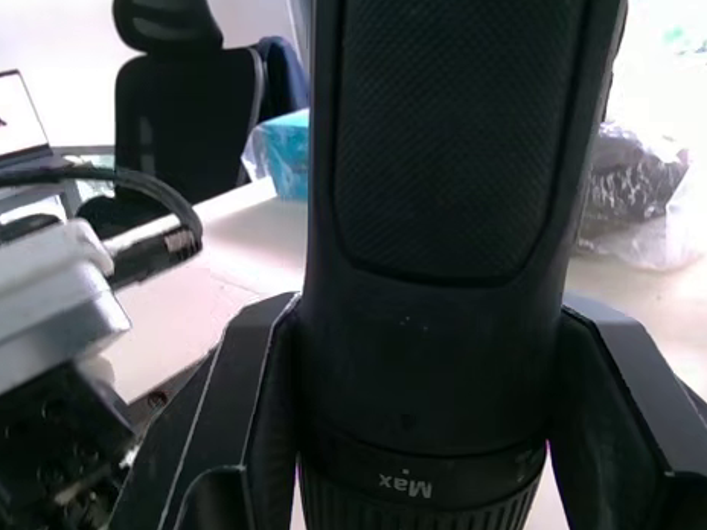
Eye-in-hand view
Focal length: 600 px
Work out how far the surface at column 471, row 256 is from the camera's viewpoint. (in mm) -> Around 67 mm.
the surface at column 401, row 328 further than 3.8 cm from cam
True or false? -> True.
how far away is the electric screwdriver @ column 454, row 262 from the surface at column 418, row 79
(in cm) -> Around 2.0 cm.
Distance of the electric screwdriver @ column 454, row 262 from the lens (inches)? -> Around 2.7 in.
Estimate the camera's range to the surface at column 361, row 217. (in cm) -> Around 6.9 cm.
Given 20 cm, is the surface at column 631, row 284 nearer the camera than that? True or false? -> False.
